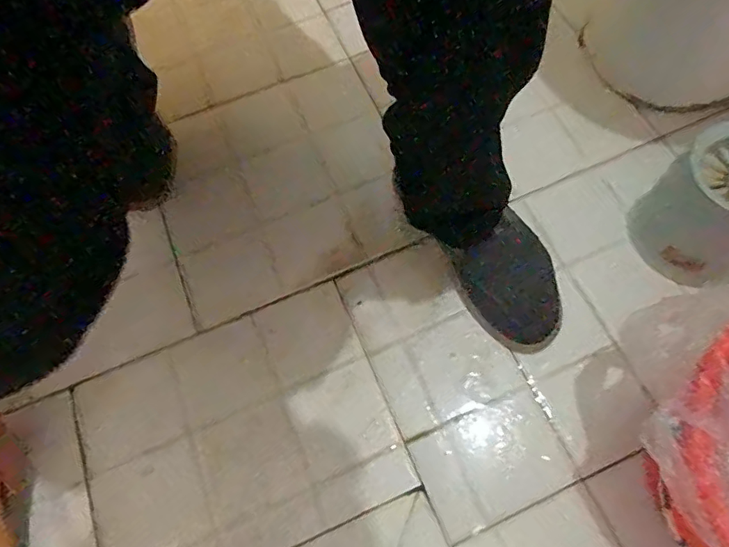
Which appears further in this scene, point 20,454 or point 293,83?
point 293,83

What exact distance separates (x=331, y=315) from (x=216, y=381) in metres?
0.141

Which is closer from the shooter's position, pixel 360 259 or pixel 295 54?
pixel 360 259

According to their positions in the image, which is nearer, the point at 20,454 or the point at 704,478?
the point at 704,478

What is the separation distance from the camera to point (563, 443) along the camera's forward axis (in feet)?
1.661

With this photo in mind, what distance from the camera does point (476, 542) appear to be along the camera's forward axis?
1.570 feet

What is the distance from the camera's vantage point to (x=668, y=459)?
32.8 centimetres

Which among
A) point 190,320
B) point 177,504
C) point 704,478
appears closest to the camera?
point 704,478

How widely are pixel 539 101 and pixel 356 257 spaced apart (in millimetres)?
332

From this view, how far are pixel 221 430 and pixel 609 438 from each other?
0.398 metres

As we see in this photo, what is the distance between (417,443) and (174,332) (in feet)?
0.968

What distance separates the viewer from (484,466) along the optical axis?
50.9cm

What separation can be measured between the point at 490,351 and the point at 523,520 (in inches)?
6.57

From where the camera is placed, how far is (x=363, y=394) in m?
0.543

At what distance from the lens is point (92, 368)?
1.910 ft

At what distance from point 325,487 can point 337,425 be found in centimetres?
6.0

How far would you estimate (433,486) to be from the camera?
0.503 meters

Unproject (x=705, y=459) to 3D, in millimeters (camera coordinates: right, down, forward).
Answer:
(221, 121, 316)

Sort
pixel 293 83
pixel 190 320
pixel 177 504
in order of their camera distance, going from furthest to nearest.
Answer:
1. pixel 293 83
2. pixel 190 320
3. pixel 177 504

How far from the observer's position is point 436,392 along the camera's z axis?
1.772ft

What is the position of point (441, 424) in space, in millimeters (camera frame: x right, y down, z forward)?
(80, 157, 528)

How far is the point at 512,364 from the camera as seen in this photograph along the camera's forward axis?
0.537 m

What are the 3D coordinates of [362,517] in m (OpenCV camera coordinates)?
(-0.002, 0.234, 0.495)
